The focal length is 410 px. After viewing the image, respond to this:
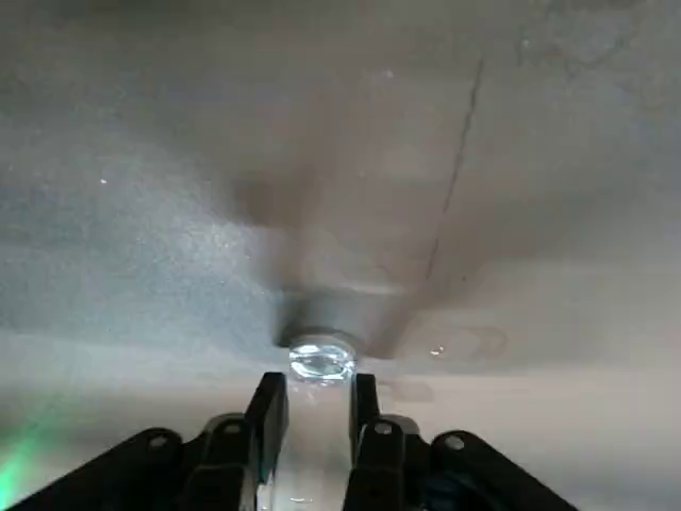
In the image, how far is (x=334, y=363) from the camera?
15.9 cm

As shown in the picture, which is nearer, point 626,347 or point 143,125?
point 143,125

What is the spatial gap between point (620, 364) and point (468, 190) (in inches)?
4.06

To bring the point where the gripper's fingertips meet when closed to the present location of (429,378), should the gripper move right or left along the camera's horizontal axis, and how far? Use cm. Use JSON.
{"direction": "right", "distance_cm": 4.3}

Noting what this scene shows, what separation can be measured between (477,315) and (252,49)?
9.9 centimetres

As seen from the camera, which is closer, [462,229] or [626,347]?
[462,229]

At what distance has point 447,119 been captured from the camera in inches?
3.19

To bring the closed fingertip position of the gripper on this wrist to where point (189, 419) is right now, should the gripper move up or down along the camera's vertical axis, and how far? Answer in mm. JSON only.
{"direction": "down", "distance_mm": 40}

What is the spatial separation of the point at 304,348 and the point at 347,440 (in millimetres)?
125

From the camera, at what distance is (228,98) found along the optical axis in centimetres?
8.2

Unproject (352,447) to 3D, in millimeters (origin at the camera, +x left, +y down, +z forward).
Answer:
(-3, 57, 126)

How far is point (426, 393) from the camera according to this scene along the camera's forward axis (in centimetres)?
17.8

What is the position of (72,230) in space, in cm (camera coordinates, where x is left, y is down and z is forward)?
(7.7, -0.9, 11.6)

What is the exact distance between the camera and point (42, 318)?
158 mm

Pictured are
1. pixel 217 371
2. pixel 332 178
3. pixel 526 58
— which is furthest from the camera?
pixel 217 371

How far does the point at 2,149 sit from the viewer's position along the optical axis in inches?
3.79

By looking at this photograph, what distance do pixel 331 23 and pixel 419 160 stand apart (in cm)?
3.2

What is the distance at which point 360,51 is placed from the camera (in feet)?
0.24

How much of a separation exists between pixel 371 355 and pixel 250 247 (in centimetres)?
6.7

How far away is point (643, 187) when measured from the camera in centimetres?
8.9

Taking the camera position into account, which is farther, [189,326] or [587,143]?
[189,326]

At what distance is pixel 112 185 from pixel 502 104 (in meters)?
0.09

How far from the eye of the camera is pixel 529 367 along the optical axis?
153 mm

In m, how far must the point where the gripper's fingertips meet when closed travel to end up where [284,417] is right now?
0.02

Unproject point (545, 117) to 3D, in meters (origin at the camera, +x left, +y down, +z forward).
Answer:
(-0.039, -0.028, 0.079)

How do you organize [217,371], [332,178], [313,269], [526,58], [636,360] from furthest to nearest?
[217,371], [636,360], [313,269], [332,178], [526,58]

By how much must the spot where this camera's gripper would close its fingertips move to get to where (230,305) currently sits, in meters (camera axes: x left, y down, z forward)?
(0.029, -0.036, -0.017)
